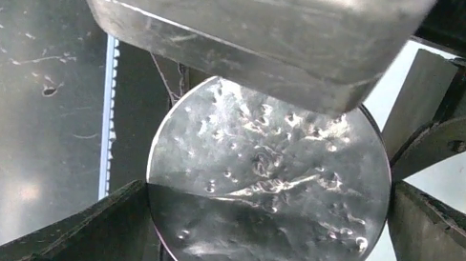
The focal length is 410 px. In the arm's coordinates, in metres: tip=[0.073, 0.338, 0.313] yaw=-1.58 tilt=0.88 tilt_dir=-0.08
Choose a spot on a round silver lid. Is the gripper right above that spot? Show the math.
Round silver lid: at (269, 170)
Spot straight below the gripper: (266, 187)
Offset right in the picture: about 0.000 m
Offset up in the picture: about 0.007 m
Picture right, in the arm's axes = (cos(yaw), sin(yaw)) = (cos(-1.58), sin(-1.58)) = (-0.009, -1.000)
Picture up, in the arm's axes = (-sin(yaw), cos(yaw)) = (1.000, -0.009)
Move = offset right * picture right + offset up * picture up = 0.000 * (-0.009, -1.000) + 0.007 * (1.000, -0.009) = (0.007, 0.000) m
Goal = tip + move = (0.073, 0.338) + (0.007, 0.000) = (0.080, 0.338) m
Distance to move = sqrt(0.007^2 + 0.000^2) = 0.007 m
Lined up (within 0.02 m)? 0.007 < 0.02, so yes
